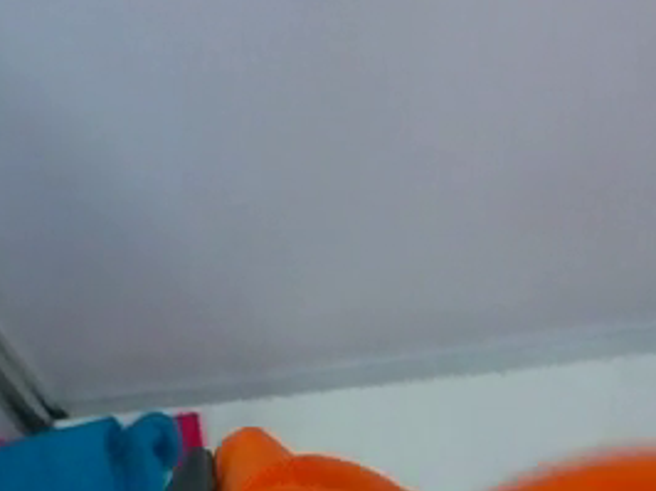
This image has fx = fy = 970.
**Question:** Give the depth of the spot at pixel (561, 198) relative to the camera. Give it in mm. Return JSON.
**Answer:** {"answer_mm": 638}

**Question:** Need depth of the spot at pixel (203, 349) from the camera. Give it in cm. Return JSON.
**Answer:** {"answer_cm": 76}

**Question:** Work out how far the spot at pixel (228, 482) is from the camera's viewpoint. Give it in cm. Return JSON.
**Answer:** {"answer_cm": 12}

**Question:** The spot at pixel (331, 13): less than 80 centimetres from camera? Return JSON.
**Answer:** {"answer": true}

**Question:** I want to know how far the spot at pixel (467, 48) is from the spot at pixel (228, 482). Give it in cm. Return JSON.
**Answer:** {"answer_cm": 46}

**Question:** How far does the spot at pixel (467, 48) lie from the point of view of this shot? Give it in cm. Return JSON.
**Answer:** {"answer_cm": 55}

